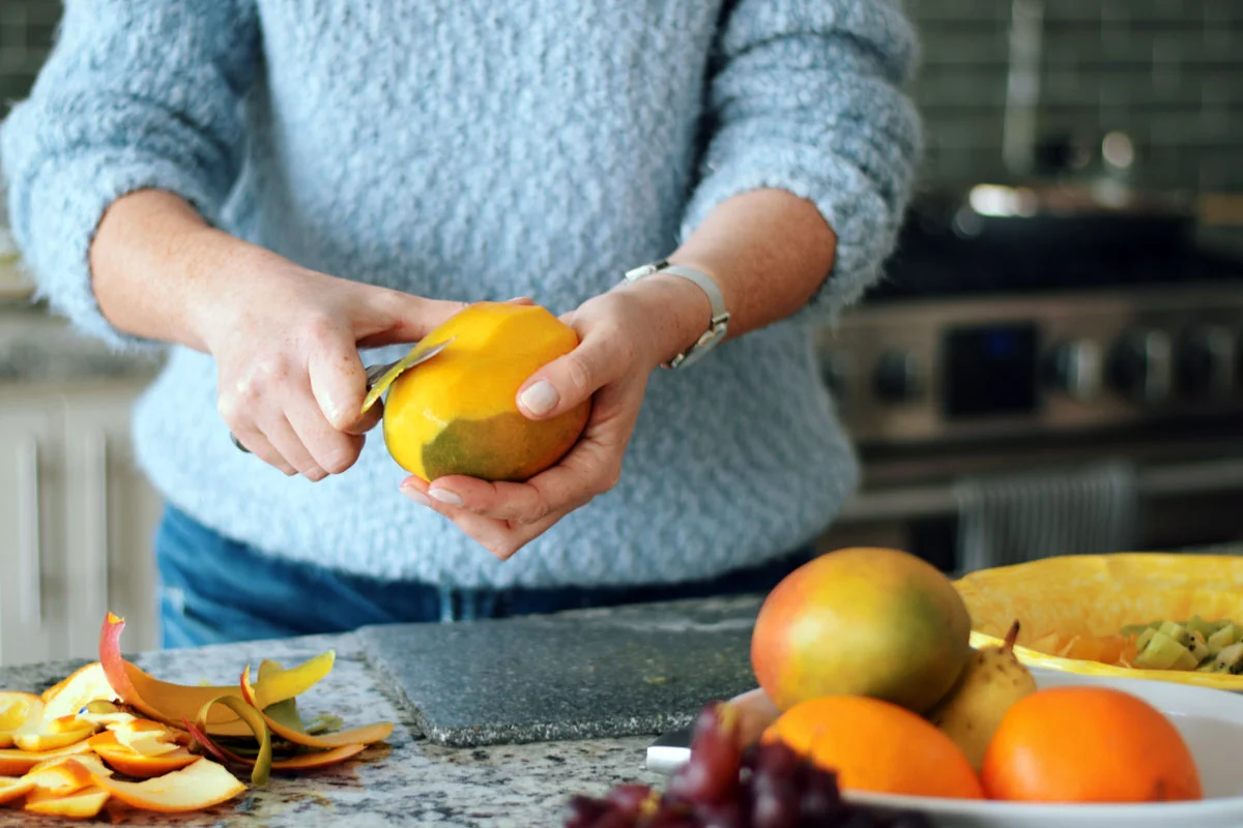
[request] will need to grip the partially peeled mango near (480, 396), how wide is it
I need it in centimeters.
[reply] 8.4
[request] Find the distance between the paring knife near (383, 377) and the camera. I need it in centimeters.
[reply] 105.5
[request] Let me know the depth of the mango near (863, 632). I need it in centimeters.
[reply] 90.1
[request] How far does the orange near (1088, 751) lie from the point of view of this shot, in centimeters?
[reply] 84.2
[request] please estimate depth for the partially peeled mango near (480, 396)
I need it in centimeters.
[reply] 105.2
